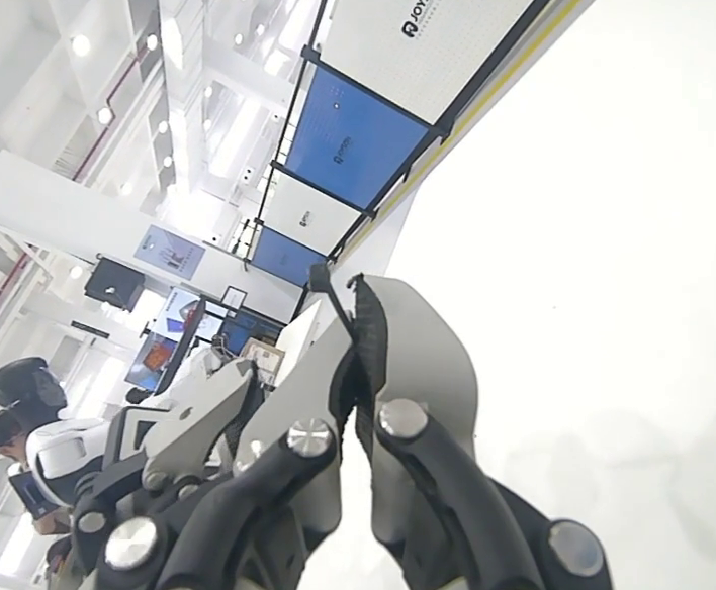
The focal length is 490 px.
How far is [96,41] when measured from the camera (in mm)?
5209

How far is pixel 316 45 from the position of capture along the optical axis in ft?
9.80

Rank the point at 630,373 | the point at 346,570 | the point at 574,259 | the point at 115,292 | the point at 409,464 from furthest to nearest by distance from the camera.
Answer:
the point at 115,292 → the point at 346,570 → the point at 574,259 → the point at 630,373 → the point at 409,464

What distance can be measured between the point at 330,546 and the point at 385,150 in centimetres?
343.9

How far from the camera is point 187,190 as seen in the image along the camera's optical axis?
623.5cm

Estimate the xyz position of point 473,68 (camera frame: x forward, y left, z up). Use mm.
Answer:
(2722, -699, 1323)

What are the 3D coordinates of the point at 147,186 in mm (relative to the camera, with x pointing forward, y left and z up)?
(6214, 2776, 1453)

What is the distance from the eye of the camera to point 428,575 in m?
0.08

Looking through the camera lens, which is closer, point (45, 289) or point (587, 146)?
point (587, 146)

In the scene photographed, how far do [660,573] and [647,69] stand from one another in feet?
0.91

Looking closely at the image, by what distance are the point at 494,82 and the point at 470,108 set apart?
0.793 ft

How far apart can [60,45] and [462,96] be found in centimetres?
434.1

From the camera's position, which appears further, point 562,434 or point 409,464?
point 562,434

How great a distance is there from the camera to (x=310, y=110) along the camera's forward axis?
347.7 centimetres

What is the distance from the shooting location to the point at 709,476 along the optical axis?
0.15m

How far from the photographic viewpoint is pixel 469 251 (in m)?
0.41

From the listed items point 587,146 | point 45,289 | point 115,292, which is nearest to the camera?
point 587,146

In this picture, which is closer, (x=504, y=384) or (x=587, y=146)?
(x=504, y=384)

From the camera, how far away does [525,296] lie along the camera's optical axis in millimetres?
296

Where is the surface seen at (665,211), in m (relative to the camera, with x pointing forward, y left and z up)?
(0.216, -0.148, 0.039)

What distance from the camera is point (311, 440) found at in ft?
0.28

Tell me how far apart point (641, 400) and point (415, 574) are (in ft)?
0.48

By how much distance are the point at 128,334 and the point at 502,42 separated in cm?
506.5
